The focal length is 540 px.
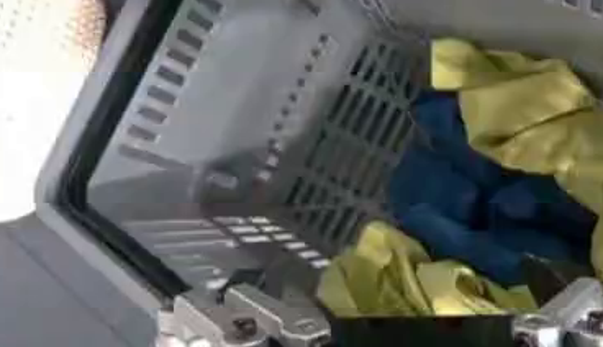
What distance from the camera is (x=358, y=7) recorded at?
48.0cm

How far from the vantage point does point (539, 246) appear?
1.232 feet

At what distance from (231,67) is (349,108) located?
0.439 ft

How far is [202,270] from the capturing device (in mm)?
385

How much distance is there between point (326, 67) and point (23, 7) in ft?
1.069

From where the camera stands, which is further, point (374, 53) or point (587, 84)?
point (374, 53)

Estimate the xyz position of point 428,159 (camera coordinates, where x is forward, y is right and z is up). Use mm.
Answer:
(450, 108, 12)

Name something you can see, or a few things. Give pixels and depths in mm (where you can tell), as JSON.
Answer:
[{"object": "blue garment", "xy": [484, 197]}, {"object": "basket", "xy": [187, 115], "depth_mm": 442}]

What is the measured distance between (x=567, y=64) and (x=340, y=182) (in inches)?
9.62

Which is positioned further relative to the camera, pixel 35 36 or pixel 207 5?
pixel 35 36

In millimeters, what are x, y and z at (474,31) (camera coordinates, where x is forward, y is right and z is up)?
(394, 132, 108)

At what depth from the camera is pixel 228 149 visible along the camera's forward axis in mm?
484

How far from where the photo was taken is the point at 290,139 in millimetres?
524

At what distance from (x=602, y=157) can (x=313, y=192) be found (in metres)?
0.273

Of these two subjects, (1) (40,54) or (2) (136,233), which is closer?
(2) (136,233)

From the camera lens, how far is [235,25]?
43.4cm

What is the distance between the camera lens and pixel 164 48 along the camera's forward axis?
0.404 metres

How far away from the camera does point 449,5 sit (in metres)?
0.381
